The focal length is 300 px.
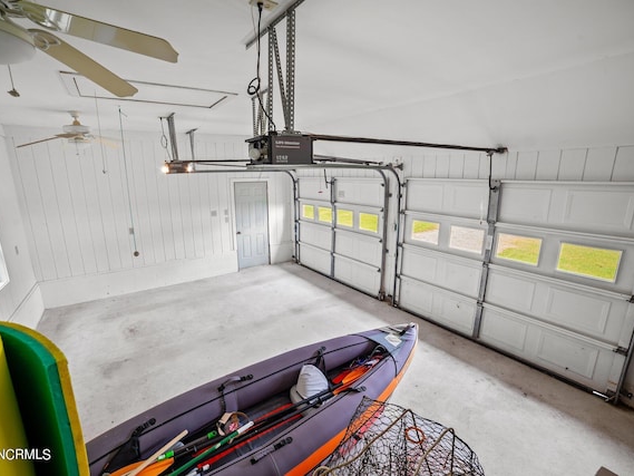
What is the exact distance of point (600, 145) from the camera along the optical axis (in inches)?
115

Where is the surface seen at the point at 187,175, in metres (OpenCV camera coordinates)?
(-2.63, -1.26, 5.93)

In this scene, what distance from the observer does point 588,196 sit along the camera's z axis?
3087mm

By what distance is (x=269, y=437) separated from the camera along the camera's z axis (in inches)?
92.2

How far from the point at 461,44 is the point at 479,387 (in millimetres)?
3308

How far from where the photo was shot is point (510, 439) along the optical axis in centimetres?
270

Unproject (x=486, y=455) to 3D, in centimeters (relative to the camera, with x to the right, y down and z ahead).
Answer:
(142, 183, 255)

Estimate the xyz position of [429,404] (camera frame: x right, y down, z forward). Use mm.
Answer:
(1140, 1693, 3061)

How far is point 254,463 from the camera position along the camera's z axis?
1.91 meters

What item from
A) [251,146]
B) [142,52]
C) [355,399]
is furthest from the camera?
[355,399]

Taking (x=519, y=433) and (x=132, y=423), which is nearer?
(x=132, y=423)

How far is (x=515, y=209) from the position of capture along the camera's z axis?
3.62 m

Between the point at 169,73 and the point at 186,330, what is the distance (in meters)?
3.48

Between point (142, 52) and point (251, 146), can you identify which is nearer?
point (142, 52)

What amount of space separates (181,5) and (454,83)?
224cm

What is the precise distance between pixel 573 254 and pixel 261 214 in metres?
5.71

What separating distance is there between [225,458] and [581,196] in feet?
13.4

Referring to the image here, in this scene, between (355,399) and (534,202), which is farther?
(534,202)

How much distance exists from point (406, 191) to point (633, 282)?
8.89ft

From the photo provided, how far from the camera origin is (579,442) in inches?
106

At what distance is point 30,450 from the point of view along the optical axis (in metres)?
0.42

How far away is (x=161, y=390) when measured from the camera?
321cm

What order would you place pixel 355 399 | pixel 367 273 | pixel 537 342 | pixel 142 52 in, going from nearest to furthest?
pixel 142 52 → pixel 355 399 → pixel 537 342 → pixel 367 273
